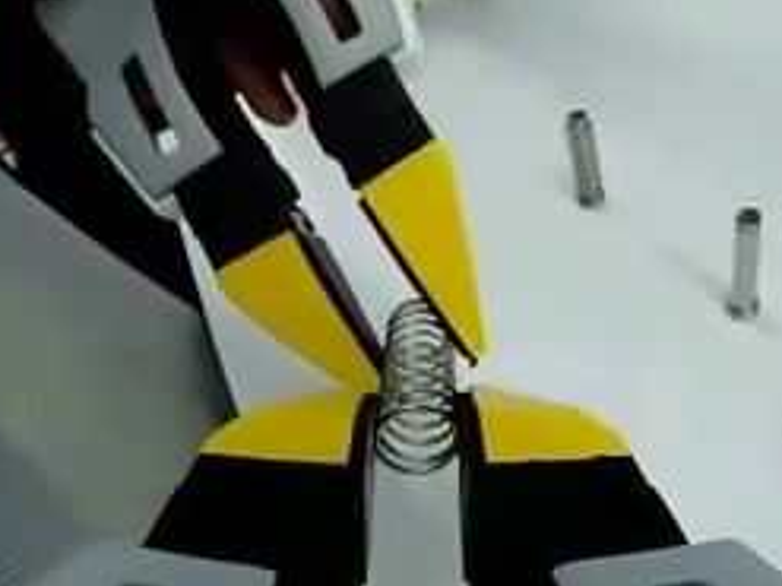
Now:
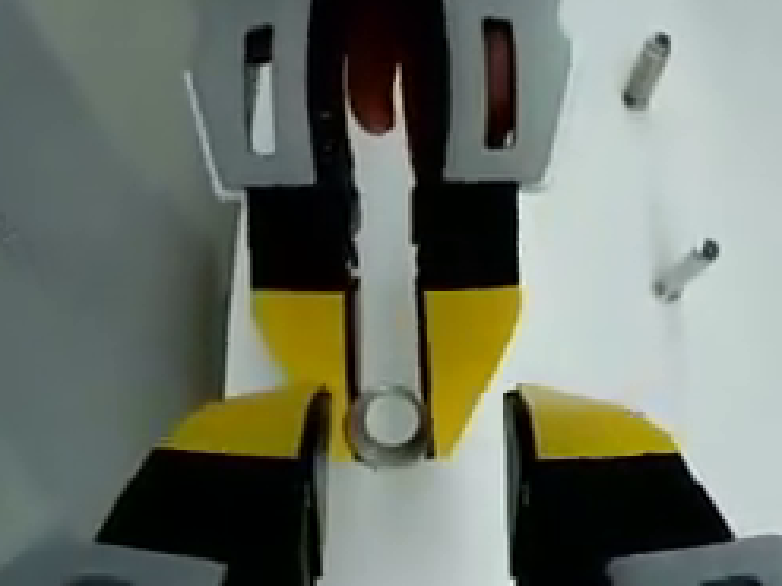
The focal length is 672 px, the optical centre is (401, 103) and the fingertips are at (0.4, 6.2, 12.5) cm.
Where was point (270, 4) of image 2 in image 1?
[129, 38]
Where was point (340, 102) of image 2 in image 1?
[231, 102]
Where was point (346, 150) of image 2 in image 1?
[256, 139]
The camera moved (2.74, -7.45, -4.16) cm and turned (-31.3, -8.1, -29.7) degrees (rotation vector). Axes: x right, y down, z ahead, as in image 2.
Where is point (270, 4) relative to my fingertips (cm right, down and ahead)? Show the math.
In image 1: (129, 38)
Lens distortion: noticeable, but triangulation still works here
Corrected for the turn = (129, 38) rotated by (31.3, 8.1, 29.7) degrees = (363, -519)
Parallax in y = -519 − 4 = -523 px
Pixels from centre = -519 − 103 = -622 px
Depth = (focal length × move down − pixels from centre × move ahead) ÷ parallax = (672 × (-7.45) − (-622) × (-4.16)) ÷ (-523) = (-5006.4 − 2587.52) ÷ (-523) = -7593.92 ÷ (-523) = 14.5 cm
Right of the camera = (x − centre x) × depth ÷ focal length = (270 − 401) × 14.5 ÷ 672 = -2.8 cm
Down from the camera = (y − centre y) × depth ÷ focal length = (4 − 103) × 14.5 ÷ 672 = -2.1 cm
Offset = (right, down, depth) − fingertips = (-2.8, -2.1, 14.5) − (0.4, 6.2, 12.5) = (-3.2, -8.3, 2.0) cm
If I closed now, would that point be between the fingertips? no
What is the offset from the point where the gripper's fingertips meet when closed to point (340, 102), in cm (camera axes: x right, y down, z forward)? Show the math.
In image 1: (231, 102)
Lens distortion: small
Corrected for the turn = (231, 102) rotated by (31.3, 8.1, 29.7) degrees = (437, -365)
Parallax in y = -365 − 102 = -467 px
Pixels from centre = -365 − 103 = -468 px
Depth = (focal length × move down − pixels from centre × move ahead) ÷ parallax = (672 × (-7.45) − (-468) × (-4.16)) ÷ (-467) = (-5006.4 − 1946.88) ÷ (-467) = -6953.28 ÷ (-467) = 14.9 cm
Right of the camera = (x − centre x) × depth ÷ focal length = (340 − 401) × 14.9 ÷ 672 = -1.4 cm
Down from the camera = (y − centre y) × depth ÷ focal length = (102 − 103) × 14.9 ÷ 672 = 0.0 cm
Offset = (right, down, depth) − fingertips = (-1.4, 0.0, 14.9) − (0.4, 6.2, 12.5) = (-1.8, -6.2, 2.4) cm
If I closed now, would that point be between the fingertips? no
